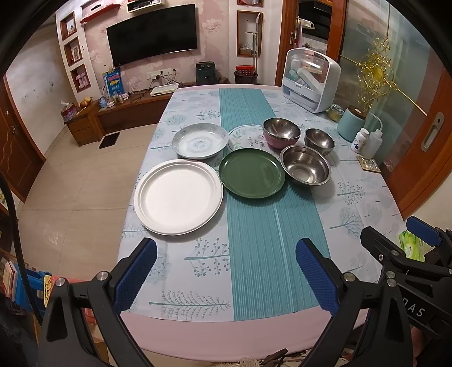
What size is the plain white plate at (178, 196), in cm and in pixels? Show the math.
Real size: about 22.4 cm
Edges: (136, 215), (219, 178)
Apparent size = sqrt((219 - 136)^2 + (215 - 178)^2) = 91 px
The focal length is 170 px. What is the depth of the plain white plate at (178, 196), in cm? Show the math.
Depth = focal length * real size / apparent size = 170 * 22.4 / 91 = 41.8 cm
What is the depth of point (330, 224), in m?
0.372
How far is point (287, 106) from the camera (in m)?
0.717
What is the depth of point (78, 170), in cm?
154.1
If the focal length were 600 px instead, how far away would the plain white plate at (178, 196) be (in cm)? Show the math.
Depth = focal length * real size / apparent size = 600 * 22.4 / 91 = 147.7 cm
